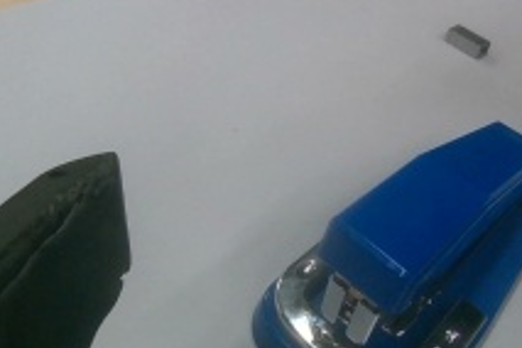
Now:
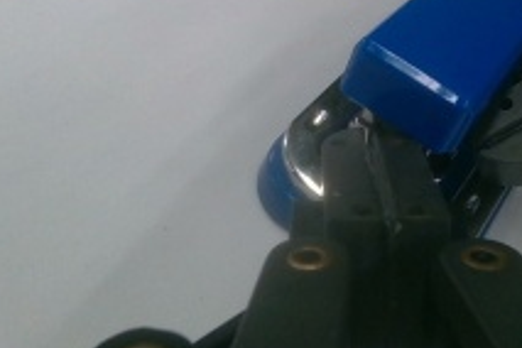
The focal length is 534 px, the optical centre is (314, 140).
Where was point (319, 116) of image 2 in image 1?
[309, 266]
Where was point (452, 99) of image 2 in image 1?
[400, 272]
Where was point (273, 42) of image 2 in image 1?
[284, 191]
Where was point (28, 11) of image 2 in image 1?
[84, 149]
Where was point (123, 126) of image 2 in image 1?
[147, 257]
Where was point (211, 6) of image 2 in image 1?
[236, 155]
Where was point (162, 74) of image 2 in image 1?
[186, 213]
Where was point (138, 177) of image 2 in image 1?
[152, 304]
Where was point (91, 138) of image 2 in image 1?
hidden
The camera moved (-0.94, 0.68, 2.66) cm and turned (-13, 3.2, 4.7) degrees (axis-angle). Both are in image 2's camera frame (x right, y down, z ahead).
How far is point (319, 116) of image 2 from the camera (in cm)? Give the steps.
In image 1: (309, 266)
Lens distortion: small
Corrected for the turn = (309, 266) rotated by (13, -3.2, -4.7) degrees = (285, 144)
Disparity in x = 285 - 319 = -34 px
Pixels from centre = 285 - 314 = -29 px
Depth = (focal length · move right - pixels from centre · move ahead) / disparity = (534 · (-0.94) - (-29) · 2.66) / (-34) = (-501.96 - (-77.14)) / (-34) = -424.82 / (-34) = 12.5 cm
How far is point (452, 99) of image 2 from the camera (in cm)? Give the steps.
In image 1: (400, 272)
Lens distortion: small
Corrected for the turn = (400, 272) rotated by (13, -3.2, -4.7) degrees = (373, 142)
Disparity in x = 373 - 452 = -79 px
Pixels from centre = 373 - 314 = 59 px
Depth = (focal length · move right - pixels from centre · move ahead) / disparity = (534 · (-0.94) - 59 · 2.66) / (-79) = (-501.96 - 156.94) / (-79) = -658.9 / (-79) = 8.3 cm
